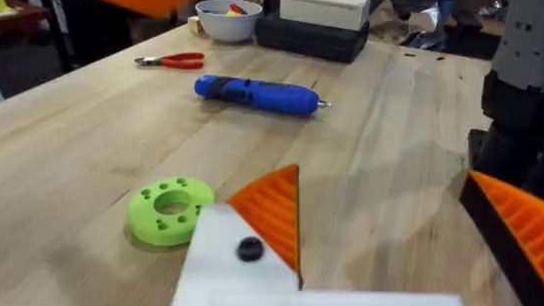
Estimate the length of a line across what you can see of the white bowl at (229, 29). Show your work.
Physical size ≈ 12.1 cm
Edge pixels: (201, 20), (255, 20)
Size in the image = 255 - 201 = 54 px
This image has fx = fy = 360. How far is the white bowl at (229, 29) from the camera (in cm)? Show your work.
Depth = focal length · physical size / size in the image = 360 · 12.1 / 54 = 80.7 cm
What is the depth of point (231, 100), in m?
0.597
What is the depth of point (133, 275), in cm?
32.7
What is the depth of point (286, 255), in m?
0.133
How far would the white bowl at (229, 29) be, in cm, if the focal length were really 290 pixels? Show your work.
Depth = focal length · physical size / size in the image = 290 · 12.1 / 54 = 65.0 cm
